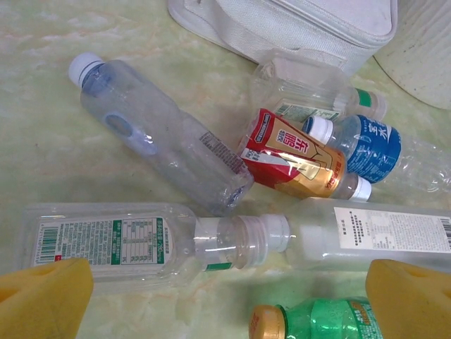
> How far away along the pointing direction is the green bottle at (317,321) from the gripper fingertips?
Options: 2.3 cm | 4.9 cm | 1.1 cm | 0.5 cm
4.9 cm
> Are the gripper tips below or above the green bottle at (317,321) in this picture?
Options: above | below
above
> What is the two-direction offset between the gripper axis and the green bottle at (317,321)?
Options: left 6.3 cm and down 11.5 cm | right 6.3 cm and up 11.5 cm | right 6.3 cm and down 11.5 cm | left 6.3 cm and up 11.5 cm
right 6.3 cm and down 11.5 cm
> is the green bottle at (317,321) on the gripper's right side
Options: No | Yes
Yes
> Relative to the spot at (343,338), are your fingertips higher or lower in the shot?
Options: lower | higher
higher
